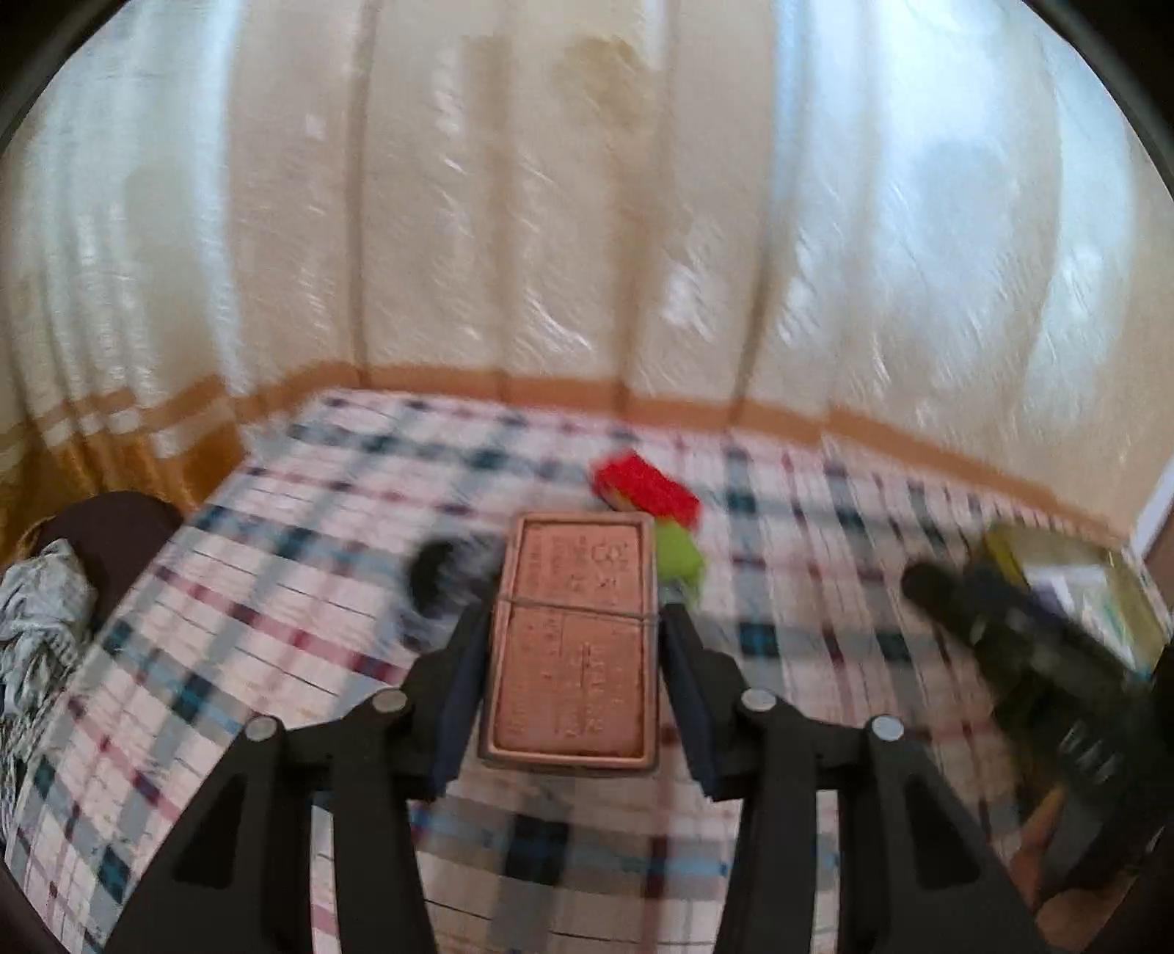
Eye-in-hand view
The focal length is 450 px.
Question: Which direction of camera yaw, right or left, would take the plaid cloth @ 294,588 farther from the middle of the image?
Answer: right

Question: To shove the plaid cloth @ 294,588 toward the middle of the image, which side of it do you press on, right or left?
Answer: left

